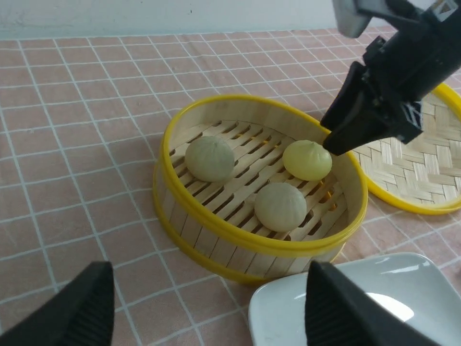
the basket seen at x=249, y=253 breadth	19.8 centimeters
